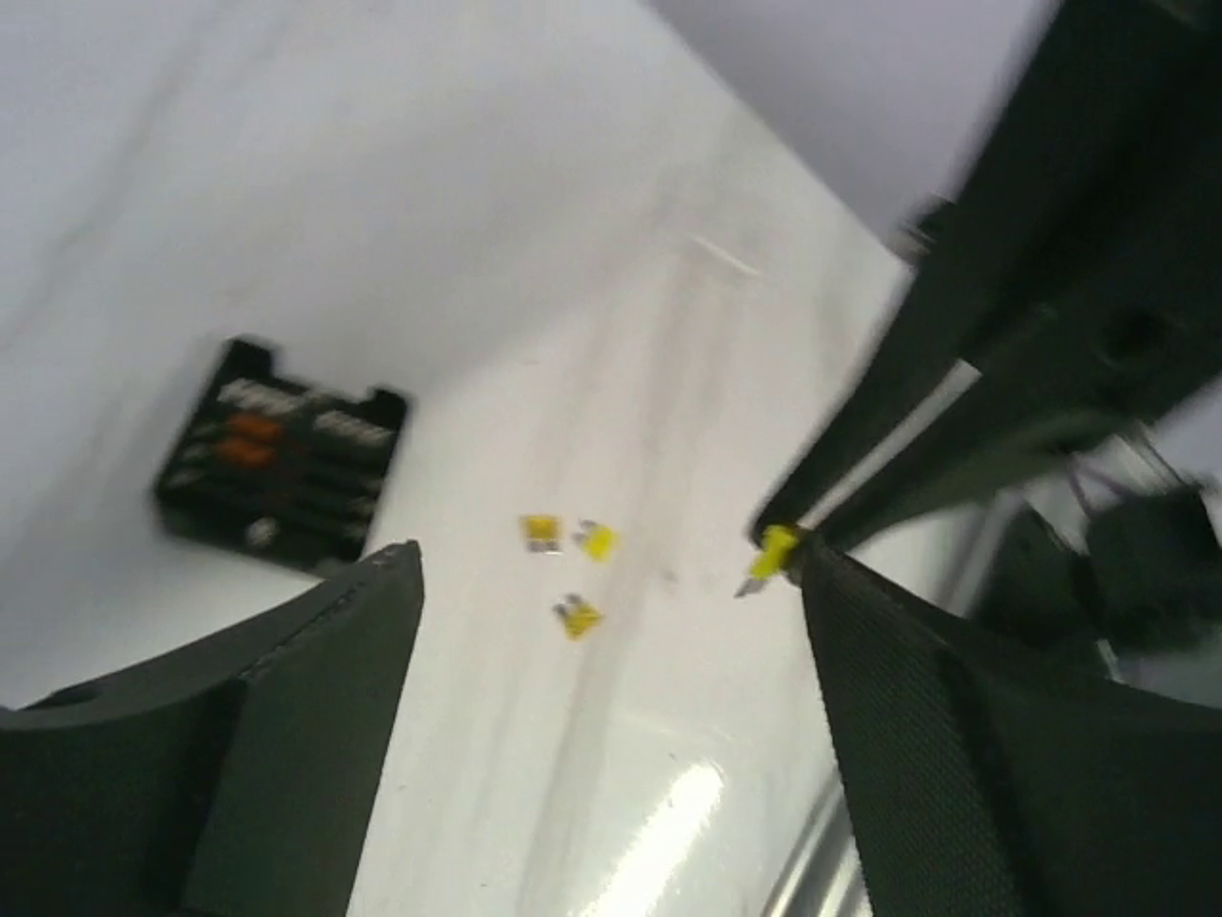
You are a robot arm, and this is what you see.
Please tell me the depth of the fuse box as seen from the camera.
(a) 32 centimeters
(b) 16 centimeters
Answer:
(a)
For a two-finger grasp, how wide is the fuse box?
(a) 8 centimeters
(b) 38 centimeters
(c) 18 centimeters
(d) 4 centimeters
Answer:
(a)
